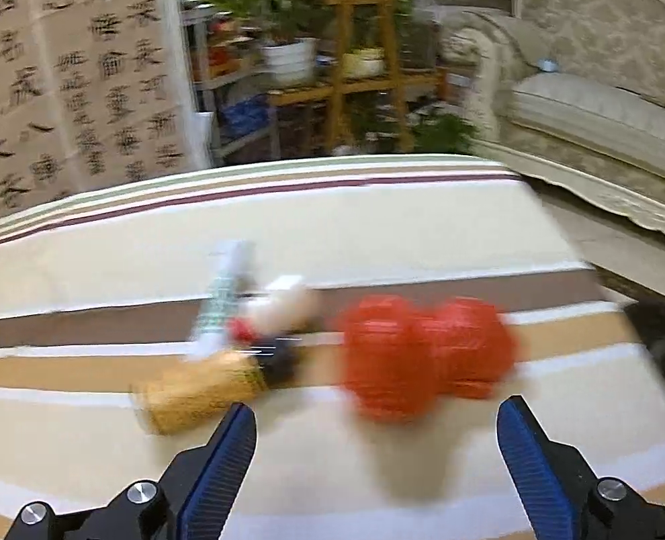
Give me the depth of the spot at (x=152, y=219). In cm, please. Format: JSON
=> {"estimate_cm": 31.1}
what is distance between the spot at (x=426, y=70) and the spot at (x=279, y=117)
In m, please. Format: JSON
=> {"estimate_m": 0.584}
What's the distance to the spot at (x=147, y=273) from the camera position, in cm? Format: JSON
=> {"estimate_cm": 25.4}
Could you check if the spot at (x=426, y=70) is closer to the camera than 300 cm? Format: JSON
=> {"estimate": true}
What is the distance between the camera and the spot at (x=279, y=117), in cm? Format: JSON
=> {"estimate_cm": 150.5}
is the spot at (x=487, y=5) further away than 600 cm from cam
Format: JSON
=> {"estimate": false}
